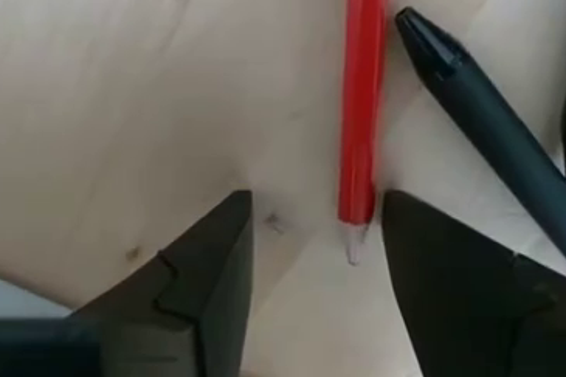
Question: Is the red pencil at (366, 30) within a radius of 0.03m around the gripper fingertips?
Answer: no

